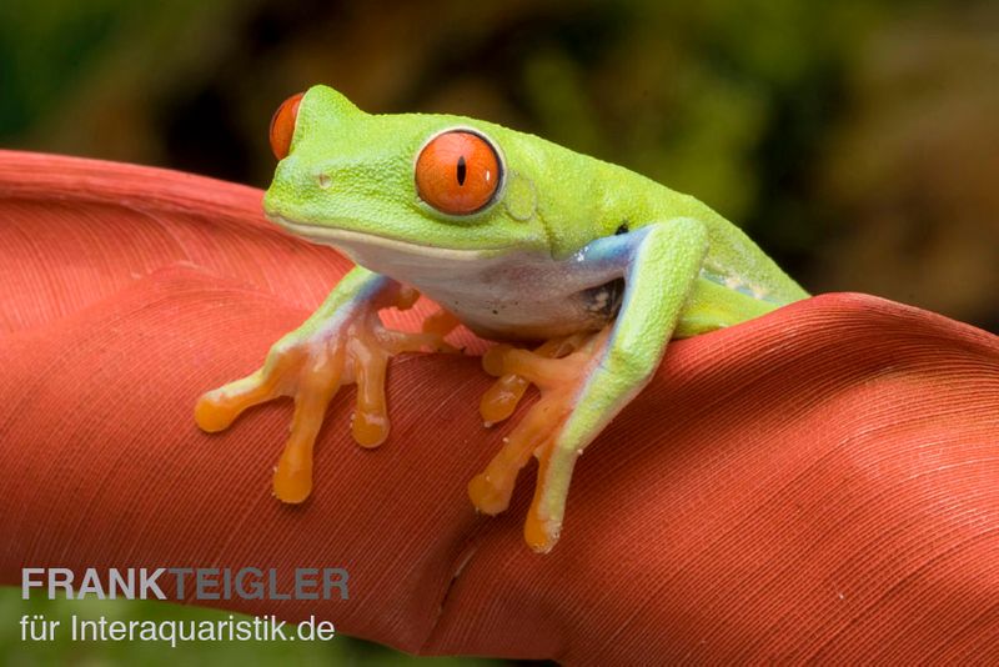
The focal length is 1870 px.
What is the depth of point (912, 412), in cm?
13.5
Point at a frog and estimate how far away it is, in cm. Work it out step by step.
Pixel: (495, 280)
Endpoints: (265, 210), (804, 295)
Size in the image = sqrt((804 - 265)^2 + (295 - 210)^2) = 546 px
Real size ≈ 4.2 cm
Distance from the camera = focal length * real size / size in the image = 1870 * 4.2 / 546 = 14.4 cm
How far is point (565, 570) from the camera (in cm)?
14.0
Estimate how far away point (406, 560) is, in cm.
14.1
